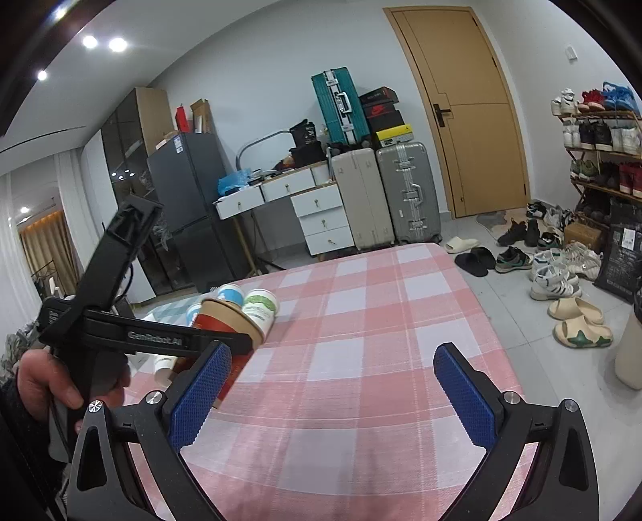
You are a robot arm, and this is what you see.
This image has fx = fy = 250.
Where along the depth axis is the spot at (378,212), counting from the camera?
168.7 centimeters
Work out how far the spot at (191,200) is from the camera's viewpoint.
176.1 centimeters
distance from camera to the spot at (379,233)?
175.6 centimeters
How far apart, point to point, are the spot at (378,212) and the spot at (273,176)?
88.1 centimeters
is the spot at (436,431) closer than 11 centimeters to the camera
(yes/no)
no
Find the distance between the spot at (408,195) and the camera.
157.6 centimeters
